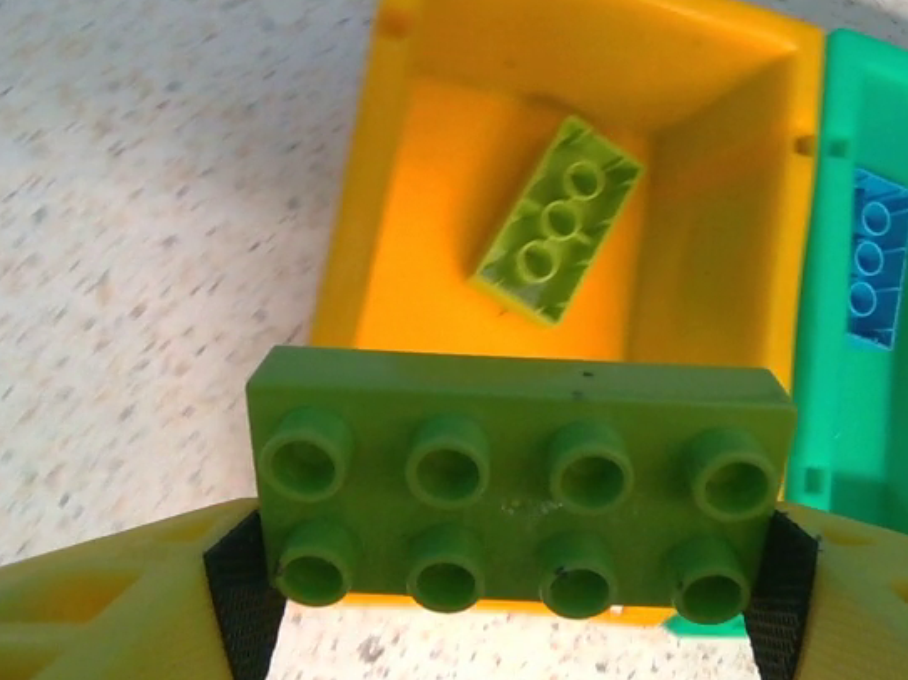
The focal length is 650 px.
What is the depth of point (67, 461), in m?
0.190
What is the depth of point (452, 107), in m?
0.225
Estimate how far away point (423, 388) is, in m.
0.077
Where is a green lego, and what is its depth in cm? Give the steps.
Position in the image: (448, 480)
Opposite edges: (257, 473), (775, 499)
Size in the image = sqrt((775 - 257)**2 + (499 - 473)**2) = 519 px
True size ~ 6.2 cm
Distance = focal length * true size / size in the image = 650 * 6.2 / 519 = 7.8 cm
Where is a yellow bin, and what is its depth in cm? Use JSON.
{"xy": [512, 29], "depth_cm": 18.8}
